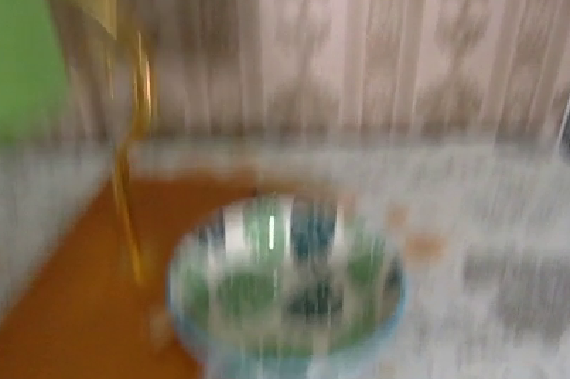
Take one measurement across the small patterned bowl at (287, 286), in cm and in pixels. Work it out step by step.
Physical size ≈ 11.9 cm
Opposite edges: (167, 288), (403, 288)
Apparent size = 403 − 167 = 236 px
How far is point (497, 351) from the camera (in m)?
0.320
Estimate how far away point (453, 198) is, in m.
0.448
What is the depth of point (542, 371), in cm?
31.0
